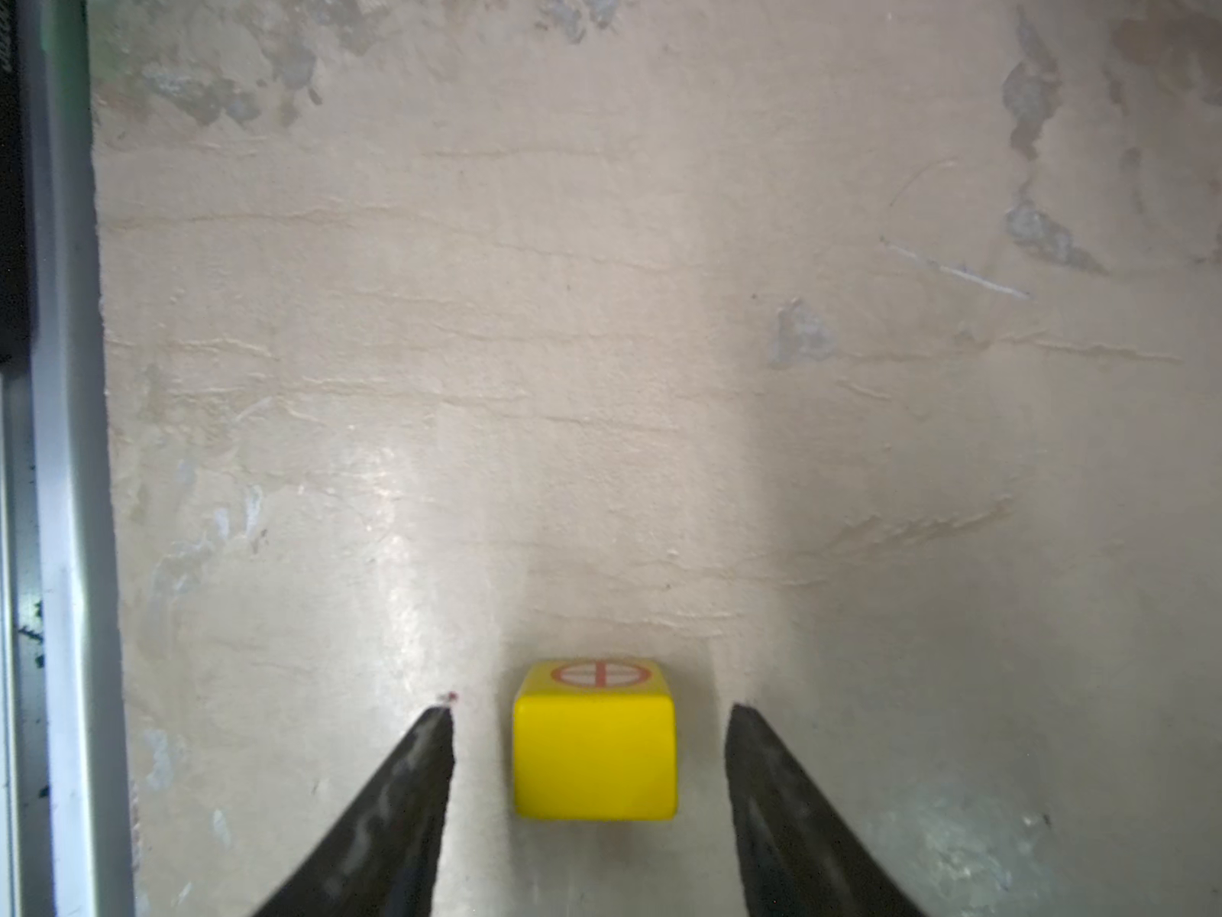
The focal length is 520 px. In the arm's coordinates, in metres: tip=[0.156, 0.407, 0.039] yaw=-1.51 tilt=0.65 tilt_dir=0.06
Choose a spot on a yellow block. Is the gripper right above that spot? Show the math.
Yellow block: at (596, 708)
Going straight down, the gripper lands at: (585, 746)
Offset right in the picture ≈ 0.001 m
Offset up in the picture ≈ 0.007 m
Picture right, in the arm's axes = (cos(yaw), sin(yaw)) = (cos(-1.51), sin(-1.51)) = (0.061, -0.998)
Picture up, in the arm's axes = (-sin(yaw), cos(yaw)) = (0.998, 0.061)
Move = offset right × picture right + offset up × picture up = 0.001 × (0.061, -0.998) + 0.007 × (0.998, 0.061) = (0.007, -0.001) m
Target = tip + move = (0.156, 0.407) + (0.007, -0.001) = (0.163, 0.406) m
Length of the move = √(0.007² + (-0.001)²) = 0.007 m
Lined up (within 0.02 m)? 0.007 < 0.02, so yes
